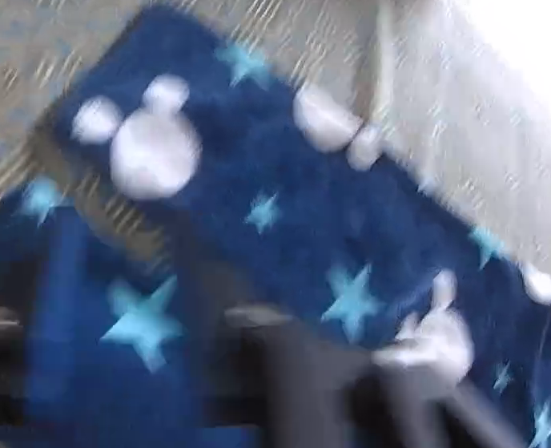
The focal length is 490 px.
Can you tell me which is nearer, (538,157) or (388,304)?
(388,304)

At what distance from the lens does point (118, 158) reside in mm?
294

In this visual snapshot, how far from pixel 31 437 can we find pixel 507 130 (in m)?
0.61

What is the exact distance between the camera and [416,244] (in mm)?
413

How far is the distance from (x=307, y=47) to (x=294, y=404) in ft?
1.40

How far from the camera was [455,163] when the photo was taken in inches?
19.62

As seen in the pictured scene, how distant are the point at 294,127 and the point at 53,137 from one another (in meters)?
0.19

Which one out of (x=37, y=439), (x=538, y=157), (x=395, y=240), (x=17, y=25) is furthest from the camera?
(x=538, y=157)

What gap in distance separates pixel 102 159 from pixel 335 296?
18.5 centimetres

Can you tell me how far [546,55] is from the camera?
33.24 inches

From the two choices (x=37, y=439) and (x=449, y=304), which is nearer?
(x=37, y=439)

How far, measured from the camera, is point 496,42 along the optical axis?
28.16 inches

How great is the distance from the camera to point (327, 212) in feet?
1.23

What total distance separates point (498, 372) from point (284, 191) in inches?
10.29

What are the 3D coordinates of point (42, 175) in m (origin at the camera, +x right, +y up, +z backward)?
(-0.136, 0.026, -0.268)

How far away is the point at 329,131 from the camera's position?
408 millimetres

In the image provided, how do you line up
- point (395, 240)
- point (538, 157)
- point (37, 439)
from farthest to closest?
1. point (538, 157)
2. point (395, 240)
3. point (37, 439)

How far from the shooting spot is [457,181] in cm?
48.8

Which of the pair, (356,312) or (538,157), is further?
(538,157)

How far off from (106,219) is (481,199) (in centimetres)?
38.6

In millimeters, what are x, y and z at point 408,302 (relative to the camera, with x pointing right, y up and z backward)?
(107, -64, -380)

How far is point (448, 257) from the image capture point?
425 mm

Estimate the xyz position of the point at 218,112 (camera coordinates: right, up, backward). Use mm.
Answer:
(-41, 81, -353)
